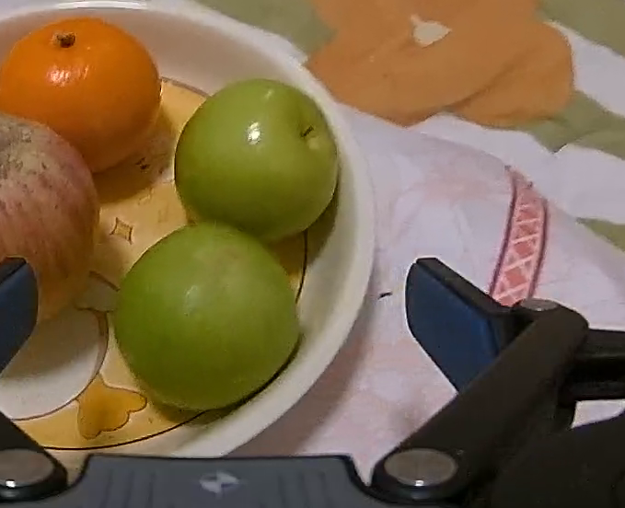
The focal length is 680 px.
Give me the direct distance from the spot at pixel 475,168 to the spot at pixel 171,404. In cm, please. The spot at pixel 475,168 and the spot at pixel 171,404 sit about 17.0 cm from each other.
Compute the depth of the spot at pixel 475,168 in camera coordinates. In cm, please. The spot at pixel 475,168 is at a depth of 29.5 cm.
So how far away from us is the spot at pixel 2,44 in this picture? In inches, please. The spot at pixel 2,44 has a depth from the camera of 10.0 in.
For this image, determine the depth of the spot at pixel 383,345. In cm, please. The spot at pixel 383,345 appears at a camera distance of 23.5 cm.
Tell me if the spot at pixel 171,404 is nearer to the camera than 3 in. no
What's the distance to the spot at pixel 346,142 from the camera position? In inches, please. Relative to the camera, the spot at pixel 346,142 sits at a depth of 9.1 in.
